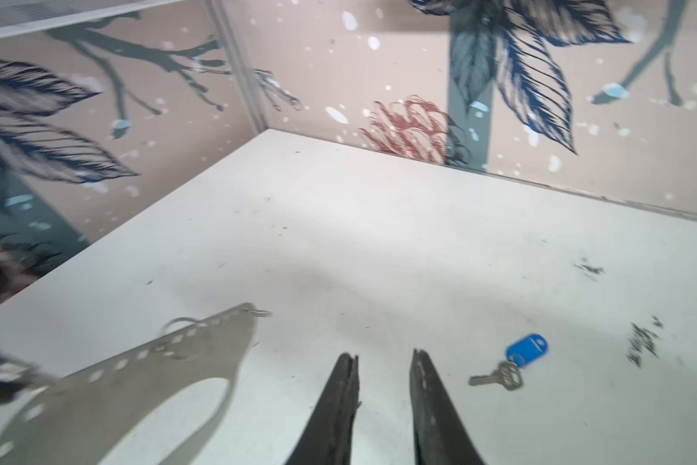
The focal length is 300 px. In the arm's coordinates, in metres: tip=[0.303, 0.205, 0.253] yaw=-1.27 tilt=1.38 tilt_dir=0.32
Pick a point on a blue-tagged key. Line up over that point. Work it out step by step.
Blue-tagged key: at (525, 350)
Going straight down, the gripper lands: below the image
Gap right in the image ≈ 0.129 m
Gap up in the image ≈ 0.114 m
Image right, in the arm's axes = (cos(yaw), sin(yaw)) = (cos(-1.27), sin(-1.27)) = (0.296, -0.955)
Image up, in the arm's axes = (-sin(yaw), cos(yaw)) = (0.955, 0.296)
Move = gap right × image right + gap up × image up = 0.129 × (0.296, -0.955) + 0.114 × (0.955, 0.296) = (0.147, -0.089) m
Goal = tip + move = (0.303, 0.205) + (0.147, -0.089) = (0.450, 0.116) m
Distance to move = √(0.147² + (-0.089)²) = 0.172 m
Lined up before moving (within 0.02 m)? 0.172 ≥ 0.02, so no
